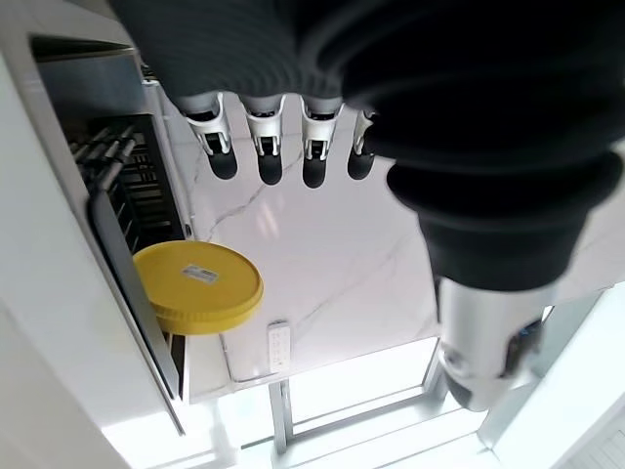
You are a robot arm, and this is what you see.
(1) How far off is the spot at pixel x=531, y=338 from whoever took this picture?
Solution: Roughly 0.072 m.
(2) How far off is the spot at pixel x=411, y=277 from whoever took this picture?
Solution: Roughly 1.058 m.
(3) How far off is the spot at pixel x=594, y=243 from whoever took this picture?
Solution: Roughly 1.096 m.
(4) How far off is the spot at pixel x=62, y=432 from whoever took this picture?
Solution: Roughly 0.191 m.
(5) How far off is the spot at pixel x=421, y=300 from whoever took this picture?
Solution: Roughly 1.148 m.
